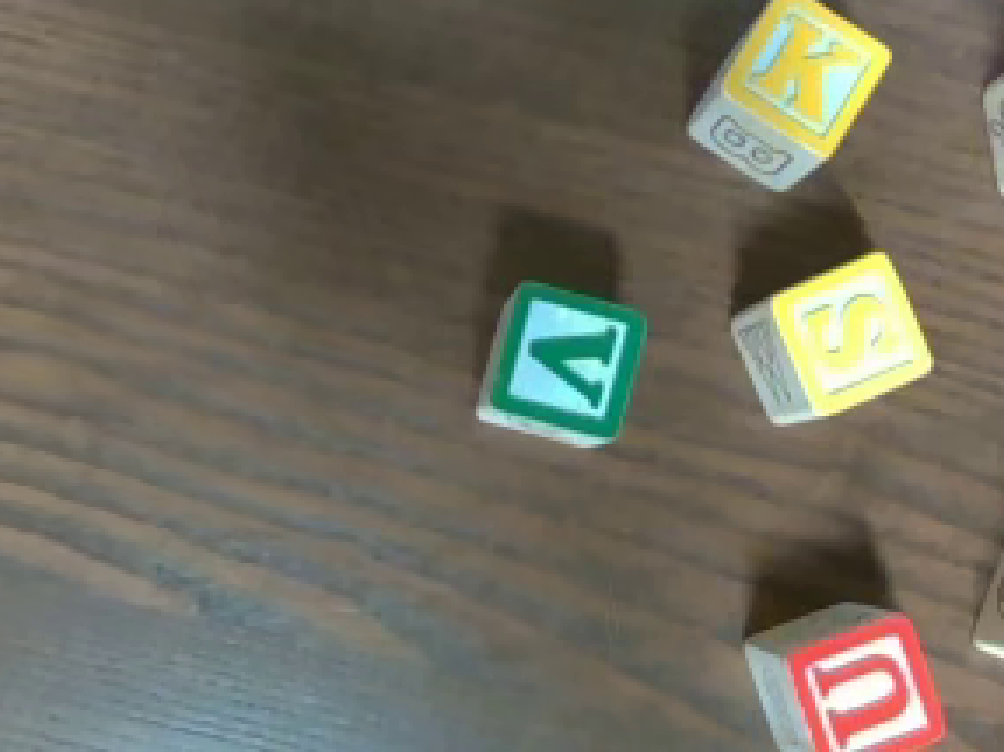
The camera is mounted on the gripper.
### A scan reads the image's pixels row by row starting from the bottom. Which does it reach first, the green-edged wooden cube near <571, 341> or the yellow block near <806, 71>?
the green-edged wooden cube

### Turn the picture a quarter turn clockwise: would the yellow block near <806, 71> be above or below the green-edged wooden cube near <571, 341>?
below

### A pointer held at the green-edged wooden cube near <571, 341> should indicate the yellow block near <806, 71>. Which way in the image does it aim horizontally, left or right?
right

